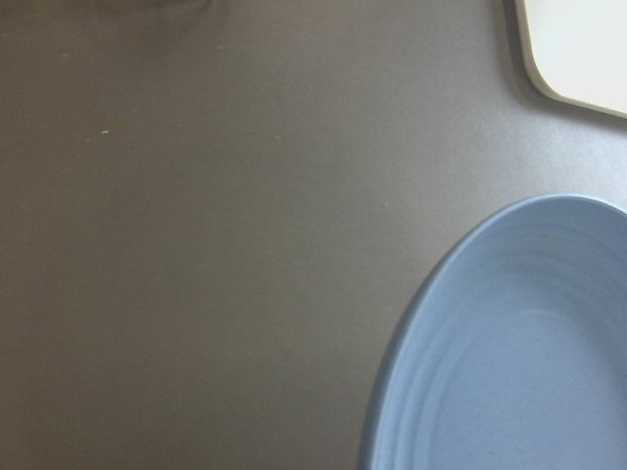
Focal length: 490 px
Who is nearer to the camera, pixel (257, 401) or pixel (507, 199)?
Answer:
Pixel (257, 401)
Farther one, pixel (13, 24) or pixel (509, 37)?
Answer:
Pixel (509, 37)
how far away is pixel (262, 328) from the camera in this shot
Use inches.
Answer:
10.0 inches
